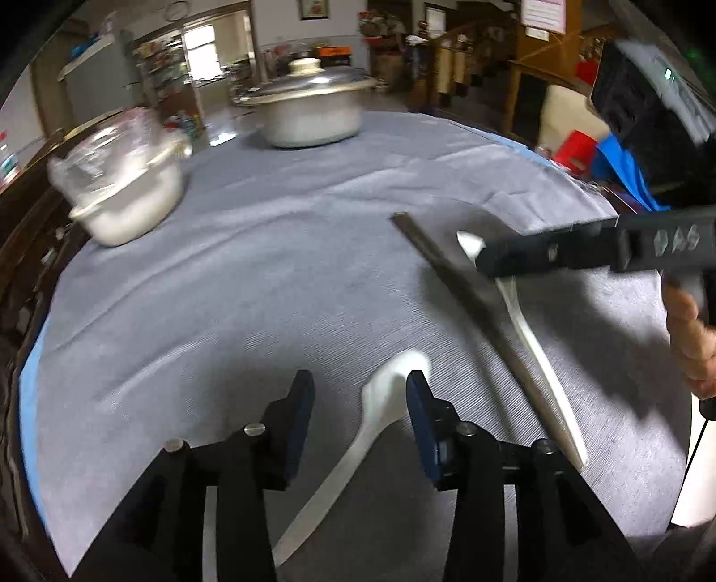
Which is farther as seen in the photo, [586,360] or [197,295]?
[197,295]

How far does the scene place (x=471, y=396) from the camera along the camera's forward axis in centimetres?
14.4

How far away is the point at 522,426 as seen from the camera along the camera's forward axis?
0.423 ft

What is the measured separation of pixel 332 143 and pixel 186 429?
42.2cm

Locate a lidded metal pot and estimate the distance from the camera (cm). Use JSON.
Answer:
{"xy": [312, 112], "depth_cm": 32.6}

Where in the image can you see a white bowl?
(129, 206)

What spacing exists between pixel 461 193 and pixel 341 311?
200 millimetres

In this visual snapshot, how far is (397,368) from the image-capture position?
15.4 cm

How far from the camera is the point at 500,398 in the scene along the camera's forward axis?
14.1 centimetres

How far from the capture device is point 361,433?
13.5cm

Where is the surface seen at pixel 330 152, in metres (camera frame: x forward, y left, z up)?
(0.356, 0.039, 0.225)

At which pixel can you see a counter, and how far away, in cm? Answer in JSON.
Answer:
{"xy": [250, 276], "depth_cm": 21.1}

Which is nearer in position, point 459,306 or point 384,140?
point 459,306

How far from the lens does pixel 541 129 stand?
1.187 m

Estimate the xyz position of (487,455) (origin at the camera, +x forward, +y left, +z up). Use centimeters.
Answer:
(6.3, -3.7, -4.2)

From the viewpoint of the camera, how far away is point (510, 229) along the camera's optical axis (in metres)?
0.233

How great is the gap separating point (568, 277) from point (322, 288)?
218 millimetres

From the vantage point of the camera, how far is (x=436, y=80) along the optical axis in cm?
211.3

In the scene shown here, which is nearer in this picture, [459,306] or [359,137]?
[459,306]

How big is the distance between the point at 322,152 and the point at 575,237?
1.184 feet

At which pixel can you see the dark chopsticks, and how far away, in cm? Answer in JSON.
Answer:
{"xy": [465, 290], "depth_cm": 19.1}
